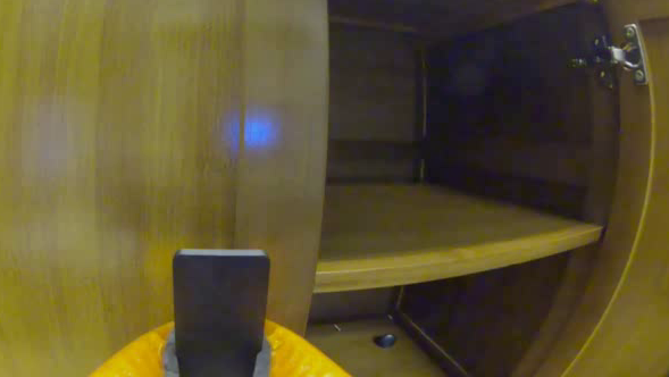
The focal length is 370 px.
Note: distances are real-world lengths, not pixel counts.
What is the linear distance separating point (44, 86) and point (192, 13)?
0.230 feet

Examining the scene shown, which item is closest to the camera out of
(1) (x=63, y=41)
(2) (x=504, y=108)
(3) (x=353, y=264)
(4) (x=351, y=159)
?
(1) (x=63, y=41)

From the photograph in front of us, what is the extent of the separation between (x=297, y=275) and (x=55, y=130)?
0.123 m

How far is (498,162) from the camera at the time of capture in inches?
16.73

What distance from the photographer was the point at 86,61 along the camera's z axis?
0.108 metres

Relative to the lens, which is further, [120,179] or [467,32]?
[467,32]

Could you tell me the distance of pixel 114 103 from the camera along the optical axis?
116mm

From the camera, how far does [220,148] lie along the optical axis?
13.5 centimetres

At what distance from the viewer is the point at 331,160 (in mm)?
552

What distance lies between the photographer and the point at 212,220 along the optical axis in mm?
140

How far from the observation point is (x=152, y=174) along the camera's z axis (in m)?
0.127

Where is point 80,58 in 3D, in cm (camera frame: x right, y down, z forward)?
(-9.6, -5.8, 10.7)

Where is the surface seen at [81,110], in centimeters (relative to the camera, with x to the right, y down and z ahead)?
(-9.6, -3.4, 11.2)

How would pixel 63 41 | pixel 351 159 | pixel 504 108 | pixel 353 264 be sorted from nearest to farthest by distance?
pixel 63 41
pixel 353 264
pixel 504 108
pixel 351 159

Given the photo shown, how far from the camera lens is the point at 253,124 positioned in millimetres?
135

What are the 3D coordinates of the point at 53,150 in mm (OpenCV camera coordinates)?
(-108, -15, 110)

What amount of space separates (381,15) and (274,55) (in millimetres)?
395

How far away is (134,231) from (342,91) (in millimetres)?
457

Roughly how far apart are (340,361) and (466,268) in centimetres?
39.7

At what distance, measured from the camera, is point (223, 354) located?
0.366ft

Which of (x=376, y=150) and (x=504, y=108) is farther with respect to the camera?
(x=376, y=150)

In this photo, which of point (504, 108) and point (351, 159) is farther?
point (351, 159)

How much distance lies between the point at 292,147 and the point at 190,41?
2.47 inches
